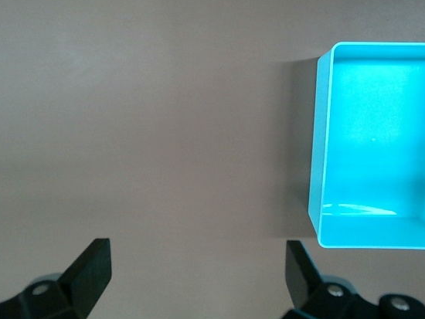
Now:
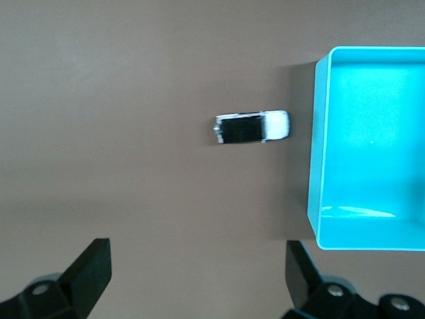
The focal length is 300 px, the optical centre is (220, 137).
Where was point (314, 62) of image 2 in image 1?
[315, 59]
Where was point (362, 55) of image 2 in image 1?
[364, 51]
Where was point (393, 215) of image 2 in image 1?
[395, 213]
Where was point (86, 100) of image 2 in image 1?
[84, 96]
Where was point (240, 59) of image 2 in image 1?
[241, 54]
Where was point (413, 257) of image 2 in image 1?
[415, 255]
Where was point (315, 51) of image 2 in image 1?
[317, 47]
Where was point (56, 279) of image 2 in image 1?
on the gripper
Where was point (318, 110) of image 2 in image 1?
[320, 106]
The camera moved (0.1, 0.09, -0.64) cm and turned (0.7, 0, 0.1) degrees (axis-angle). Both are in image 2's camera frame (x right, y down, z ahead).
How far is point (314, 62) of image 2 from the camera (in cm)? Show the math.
Same point in image 1: (315, 59)
Lens distortion: small
Corrected for the turn = (315, 59) rotated by (-0.7, 0, -0.1) degrees = (315, 63)
Shift in x = 315 - 314 = 1 px, too small to triangulate
Depth by eye ≈ 54.4 cm
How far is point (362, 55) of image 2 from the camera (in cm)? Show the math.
Same point in image 1: (364, 51)
Lens distortion: small
Corrected for the turn = (364, 51) rotated by (-0.7, 0, -0.1) degrees = (363, 55)
Shift in x = 363 - 362 = 1 px, too small to triangulate
Depth by eye ≈ 49.1 cm
